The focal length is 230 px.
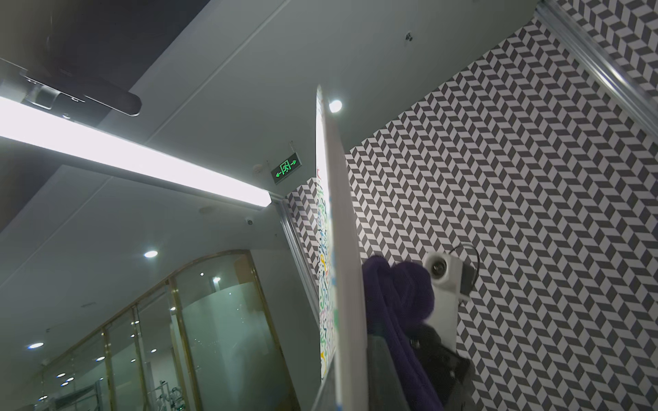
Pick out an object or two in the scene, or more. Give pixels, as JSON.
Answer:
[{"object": "green sign", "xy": [285, 166]}]

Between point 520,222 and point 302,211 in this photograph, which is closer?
point 520,222

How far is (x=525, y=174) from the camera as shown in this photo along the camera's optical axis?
596mm

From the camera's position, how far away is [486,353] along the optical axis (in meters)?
0.573

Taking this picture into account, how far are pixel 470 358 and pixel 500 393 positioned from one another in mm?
15

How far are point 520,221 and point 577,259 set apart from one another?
134 millimetres

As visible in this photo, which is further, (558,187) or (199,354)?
(199,354)

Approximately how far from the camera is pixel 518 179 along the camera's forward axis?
60.1 centimetres

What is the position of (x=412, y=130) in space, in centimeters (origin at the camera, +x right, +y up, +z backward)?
(22.4, 24.0, -72.2)

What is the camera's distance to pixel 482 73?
0.674 m

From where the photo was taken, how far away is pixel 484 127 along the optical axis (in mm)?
650

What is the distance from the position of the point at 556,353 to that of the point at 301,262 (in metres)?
0.689

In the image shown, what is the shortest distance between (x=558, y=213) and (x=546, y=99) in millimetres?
283

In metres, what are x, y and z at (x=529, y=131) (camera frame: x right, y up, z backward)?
(0.498, 0.202, -0.607)

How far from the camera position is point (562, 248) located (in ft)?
1.795

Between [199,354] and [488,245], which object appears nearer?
[488,245]

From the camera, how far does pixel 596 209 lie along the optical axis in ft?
1.747

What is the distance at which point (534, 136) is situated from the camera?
60.1 cm
